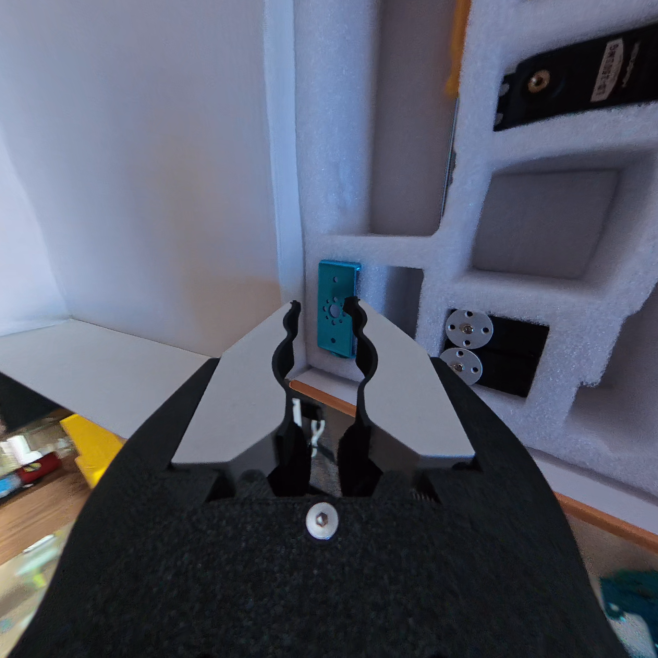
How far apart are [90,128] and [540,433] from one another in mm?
326

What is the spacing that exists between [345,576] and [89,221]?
0.30 meters

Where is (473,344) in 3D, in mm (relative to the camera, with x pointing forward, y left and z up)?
(128, -67, -7)

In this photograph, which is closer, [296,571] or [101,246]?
[296,571]

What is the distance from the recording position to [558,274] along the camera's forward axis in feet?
0.47

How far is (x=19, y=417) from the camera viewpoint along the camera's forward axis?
121.5 cm

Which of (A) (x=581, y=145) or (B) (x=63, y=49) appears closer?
(A) (x=581, y=145)

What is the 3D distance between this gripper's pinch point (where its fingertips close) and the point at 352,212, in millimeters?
60

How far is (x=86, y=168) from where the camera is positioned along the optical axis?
0.682 feet

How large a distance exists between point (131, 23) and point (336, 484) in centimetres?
178.9

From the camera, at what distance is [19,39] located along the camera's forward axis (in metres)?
0.19

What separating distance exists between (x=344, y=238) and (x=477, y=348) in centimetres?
8.6

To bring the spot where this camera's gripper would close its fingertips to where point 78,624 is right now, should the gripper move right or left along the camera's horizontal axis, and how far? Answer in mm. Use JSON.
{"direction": "left", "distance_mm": 36}

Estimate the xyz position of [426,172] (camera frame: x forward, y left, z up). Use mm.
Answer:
(168, -59, 95)

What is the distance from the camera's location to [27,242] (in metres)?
0.27

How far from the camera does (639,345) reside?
12.8 centimetres

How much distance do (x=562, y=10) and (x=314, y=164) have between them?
10.3 cm

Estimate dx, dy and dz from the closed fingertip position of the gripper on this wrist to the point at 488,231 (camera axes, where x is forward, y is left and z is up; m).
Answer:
(0.002, -0.089, 0.040)

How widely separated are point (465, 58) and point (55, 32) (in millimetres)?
256

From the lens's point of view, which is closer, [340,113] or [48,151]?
[340,113]

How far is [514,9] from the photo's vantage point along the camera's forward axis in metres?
0.09

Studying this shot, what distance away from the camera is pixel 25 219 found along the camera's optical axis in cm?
26.3

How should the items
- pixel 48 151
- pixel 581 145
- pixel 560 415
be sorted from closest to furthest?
pixel 581 145 < pixel 560 415 < pixel 48 151

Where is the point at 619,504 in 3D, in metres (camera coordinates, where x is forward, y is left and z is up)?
(0.101, -0.106, -0.064)

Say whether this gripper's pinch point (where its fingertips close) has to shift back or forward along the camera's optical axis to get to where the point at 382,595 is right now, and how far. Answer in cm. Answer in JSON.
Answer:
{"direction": "back", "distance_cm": 11.1}

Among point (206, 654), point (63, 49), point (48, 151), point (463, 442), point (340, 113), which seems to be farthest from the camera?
point (48, 151)

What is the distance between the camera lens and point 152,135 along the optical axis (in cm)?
17.1
